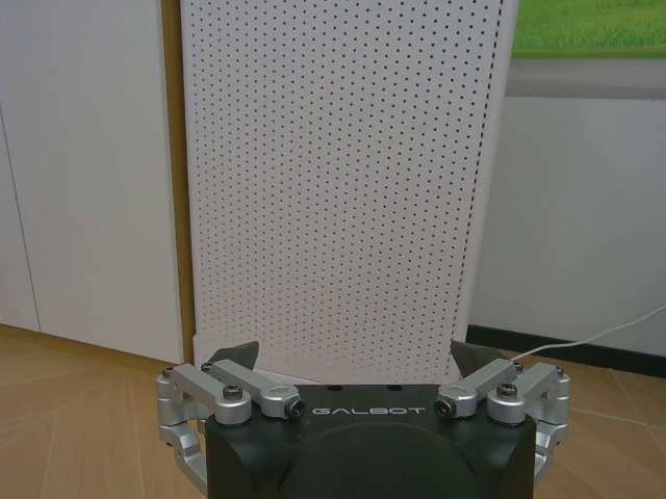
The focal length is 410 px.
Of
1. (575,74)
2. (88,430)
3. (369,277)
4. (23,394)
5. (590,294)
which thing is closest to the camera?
(369,277)

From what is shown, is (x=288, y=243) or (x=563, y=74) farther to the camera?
(x=563, y=74)

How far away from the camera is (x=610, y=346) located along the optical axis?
43.84 inches

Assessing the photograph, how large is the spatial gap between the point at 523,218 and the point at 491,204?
9.4 centimetres

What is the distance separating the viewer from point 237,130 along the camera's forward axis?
0.73 m

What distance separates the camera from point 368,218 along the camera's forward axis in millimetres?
706

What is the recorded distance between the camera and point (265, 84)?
69.4 centimetres

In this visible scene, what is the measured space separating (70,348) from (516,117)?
127.8 centimetres

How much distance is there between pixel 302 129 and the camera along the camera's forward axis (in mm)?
697

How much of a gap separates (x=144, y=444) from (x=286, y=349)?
320mm

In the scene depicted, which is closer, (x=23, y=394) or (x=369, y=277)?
(x=369, y=277)

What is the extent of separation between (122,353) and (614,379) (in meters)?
1.26

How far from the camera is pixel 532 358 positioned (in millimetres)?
1150

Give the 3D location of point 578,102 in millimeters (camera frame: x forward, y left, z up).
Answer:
(982, -588, 369)

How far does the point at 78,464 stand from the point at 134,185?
52.0 centimetres

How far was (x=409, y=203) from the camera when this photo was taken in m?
0.68

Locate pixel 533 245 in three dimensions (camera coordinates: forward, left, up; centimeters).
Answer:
(110.2, -53.6, 2.5)

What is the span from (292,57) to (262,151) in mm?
163

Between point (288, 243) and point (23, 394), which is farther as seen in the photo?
point (23, 394)

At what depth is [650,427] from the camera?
2.945 ft

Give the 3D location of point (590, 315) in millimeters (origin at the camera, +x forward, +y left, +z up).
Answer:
(1108, -696, -164)

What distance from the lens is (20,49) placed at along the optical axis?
2.602 feet

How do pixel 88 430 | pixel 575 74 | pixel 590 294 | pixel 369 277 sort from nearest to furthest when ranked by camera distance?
pixel 369 277, pixel 88 430, pixel 575 74, pixel 590 294
